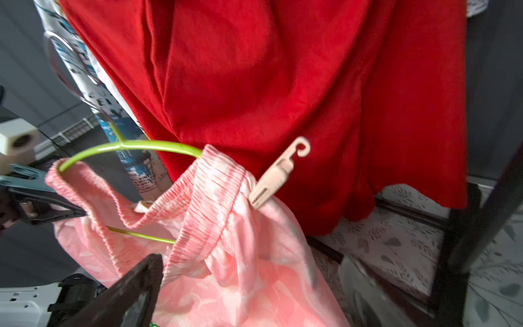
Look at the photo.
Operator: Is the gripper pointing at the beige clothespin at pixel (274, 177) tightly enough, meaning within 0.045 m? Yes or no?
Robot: Yes
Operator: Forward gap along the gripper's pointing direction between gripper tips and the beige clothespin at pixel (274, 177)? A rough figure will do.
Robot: 5 cm in the pointing direction.
